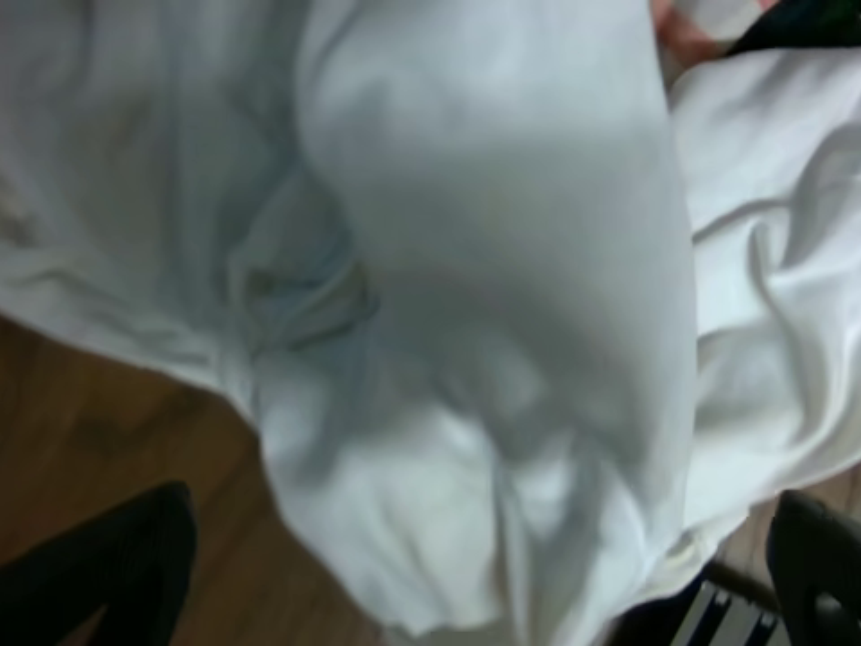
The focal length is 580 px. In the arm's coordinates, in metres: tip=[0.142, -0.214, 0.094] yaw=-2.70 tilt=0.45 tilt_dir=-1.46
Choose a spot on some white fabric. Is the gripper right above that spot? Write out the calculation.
White fabric: at (488, 593)
Going straight down, the gripper lands at: (452, 461)
Error right in the picture: about 0.010 m
Error up in the picture: about -0.036 m
Picture right, in the arm's axes = (cos(yaw), sin(yaw)) = (cos(-2.70), sin(-2.70)) = (-0.904, -0.427)
Picture up, in the arm's axes = (-sin(yaw), cos(yaw)) = (0.427, -0.904)
Move = error right * picture right + error up * picture up = 0.010 * (-0.904, -0.427) + (-0.036) * (0.427, -0.904) = (-0.024, 0.028) m
Goal = tip + move = (0.142, -0.214) + (-0.024, 0.028) = (0.118, -0.186) m
Distance to move = sqrt((-0.024)^2 + 0.028^2) = 0.037 m
Lined up (within 0.02 m)? 0.037 >= 0.02, so no
